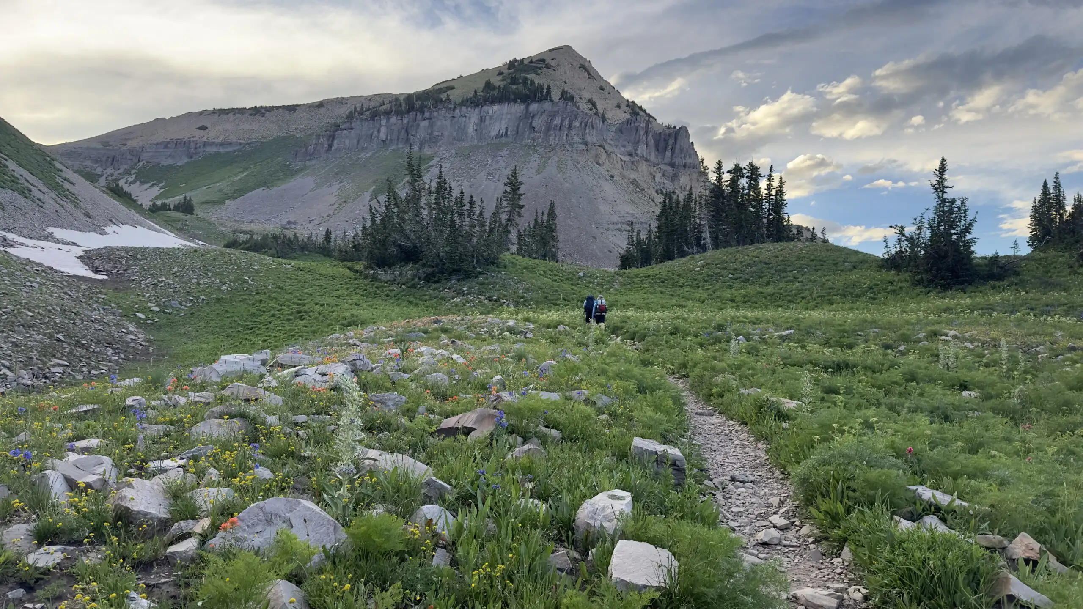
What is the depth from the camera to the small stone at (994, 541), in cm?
517.2
